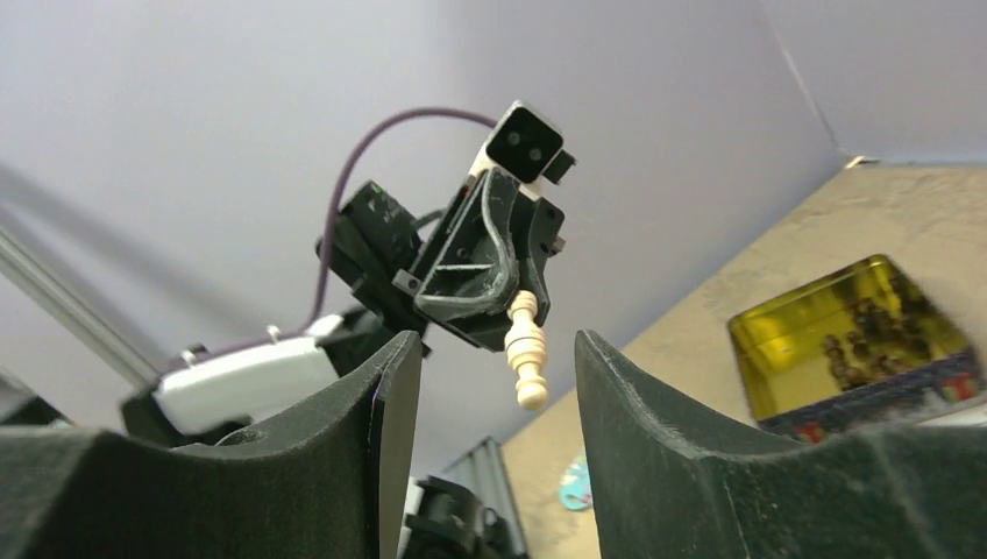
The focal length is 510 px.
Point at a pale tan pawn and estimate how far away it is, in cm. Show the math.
Location: (525, 349)
Endpoints: (505, 350), (546, 349)
Size in the image = √((546 − 505)² + (350 − 349)²) = 41 px
Actual size ≈ 1.6 cm
Distance = focal length × actual size / size in the image = 510 × 1.6 / 41 = 19.9 cm
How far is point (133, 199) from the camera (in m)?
0.67
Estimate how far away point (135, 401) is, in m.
0.43
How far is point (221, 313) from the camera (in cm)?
72.8
